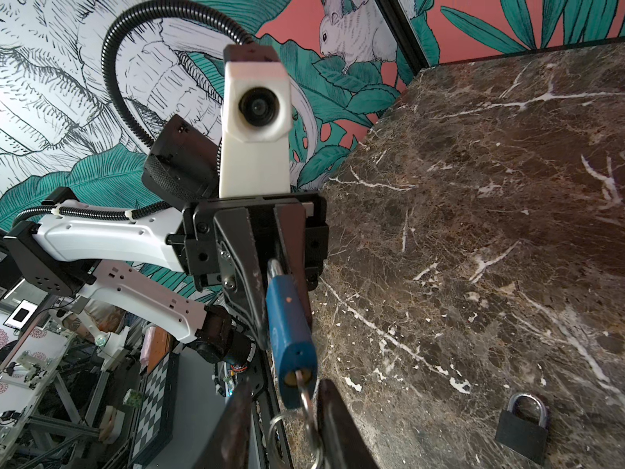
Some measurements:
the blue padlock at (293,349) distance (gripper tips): 2 centimeters.
